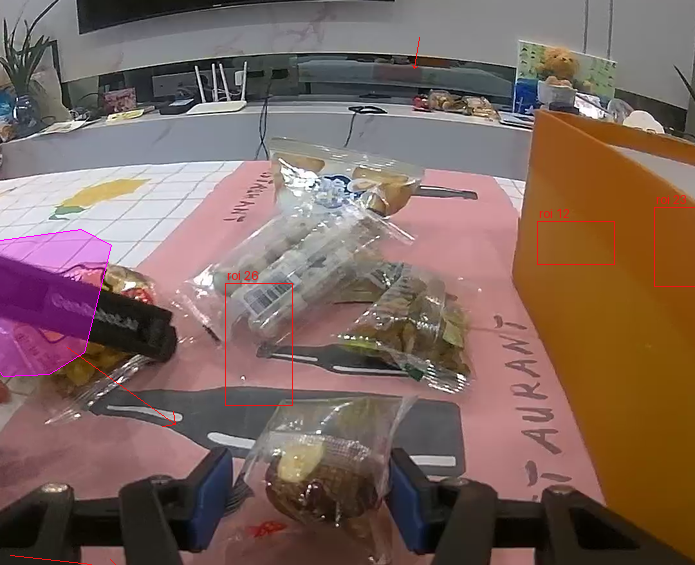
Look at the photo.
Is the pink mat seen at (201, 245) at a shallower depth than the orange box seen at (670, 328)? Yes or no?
no
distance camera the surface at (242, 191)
443 millimetres
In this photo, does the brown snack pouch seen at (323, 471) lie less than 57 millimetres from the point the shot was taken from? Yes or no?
no
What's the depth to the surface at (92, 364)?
204 millimetres
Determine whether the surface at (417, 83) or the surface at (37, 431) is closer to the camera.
the surface at (37, 431)
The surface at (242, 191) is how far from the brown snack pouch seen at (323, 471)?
365 millimetres
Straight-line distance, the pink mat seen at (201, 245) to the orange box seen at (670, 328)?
298 millimetres
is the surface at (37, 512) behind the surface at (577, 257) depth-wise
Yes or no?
no
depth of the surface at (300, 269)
229 millimetres
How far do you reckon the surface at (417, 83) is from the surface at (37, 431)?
1661 millimetres
